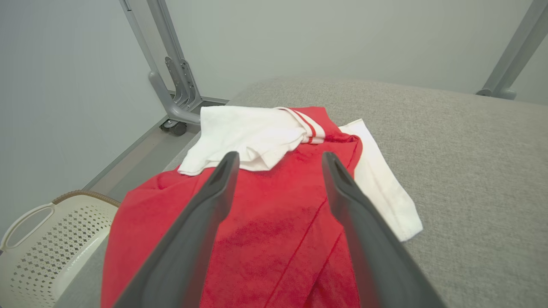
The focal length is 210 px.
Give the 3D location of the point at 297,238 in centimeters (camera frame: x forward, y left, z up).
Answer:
(13.1, -1.5, -5.8)

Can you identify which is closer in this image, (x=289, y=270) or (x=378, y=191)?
(x=289, y=270)

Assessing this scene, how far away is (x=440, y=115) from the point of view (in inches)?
10.03

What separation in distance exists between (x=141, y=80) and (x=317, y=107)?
698mm

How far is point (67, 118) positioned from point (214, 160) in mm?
610

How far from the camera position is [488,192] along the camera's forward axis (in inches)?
6.69

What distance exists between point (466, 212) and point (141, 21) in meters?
0.960

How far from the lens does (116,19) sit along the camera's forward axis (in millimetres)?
590

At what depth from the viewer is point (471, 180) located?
7.12 inches

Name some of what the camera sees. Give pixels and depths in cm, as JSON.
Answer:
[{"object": "garment", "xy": [266, 213], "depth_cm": 13.7}, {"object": "cream perforated basket", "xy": [47, 244], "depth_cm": 42.1}]

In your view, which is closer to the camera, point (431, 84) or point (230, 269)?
point (230, 269)

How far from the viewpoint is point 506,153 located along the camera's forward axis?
0.198m

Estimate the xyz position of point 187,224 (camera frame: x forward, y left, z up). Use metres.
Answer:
(0.066, 0.028, -0.025)

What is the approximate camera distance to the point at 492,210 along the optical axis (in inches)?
6.25

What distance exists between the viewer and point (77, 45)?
52.0cm

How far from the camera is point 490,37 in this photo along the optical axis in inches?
18.04

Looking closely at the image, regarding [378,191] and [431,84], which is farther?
[431,84]

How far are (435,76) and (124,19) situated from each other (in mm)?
917
